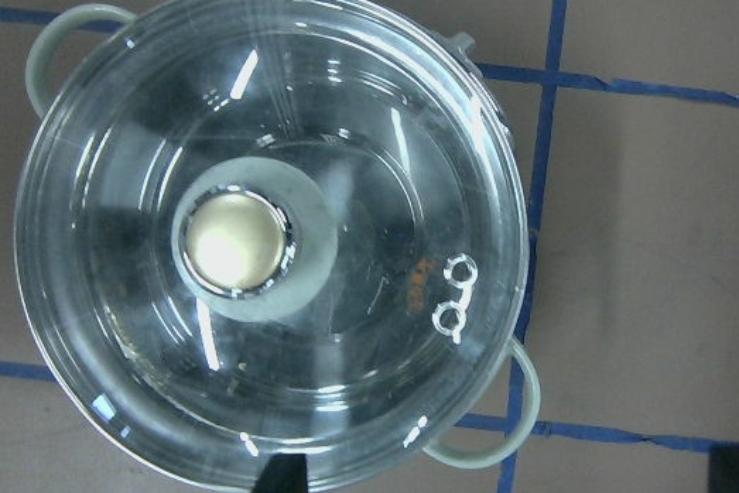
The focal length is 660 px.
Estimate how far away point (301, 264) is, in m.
0.266
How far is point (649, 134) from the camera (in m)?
0.449
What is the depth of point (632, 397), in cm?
44.8
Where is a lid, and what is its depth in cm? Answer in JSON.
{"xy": [397, 171], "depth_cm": 37.7}
